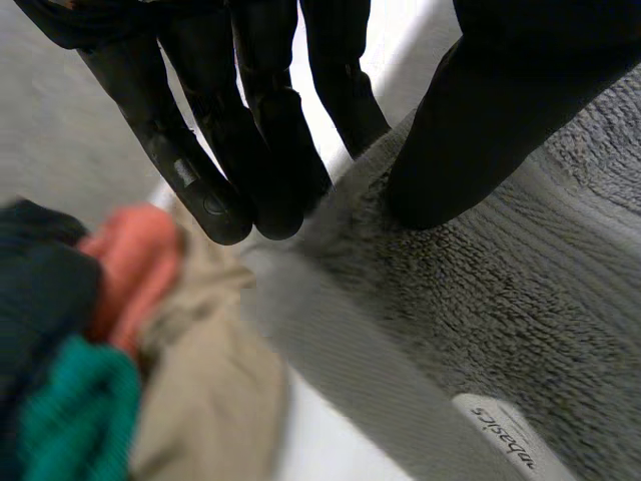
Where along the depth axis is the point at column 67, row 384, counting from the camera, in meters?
0.231 m
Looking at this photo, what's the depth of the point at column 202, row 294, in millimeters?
281 mm
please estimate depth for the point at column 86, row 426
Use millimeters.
238 mm
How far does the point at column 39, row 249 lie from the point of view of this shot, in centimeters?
26.4 cm
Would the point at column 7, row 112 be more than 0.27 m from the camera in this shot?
yes
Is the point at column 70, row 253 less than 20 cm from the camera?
no
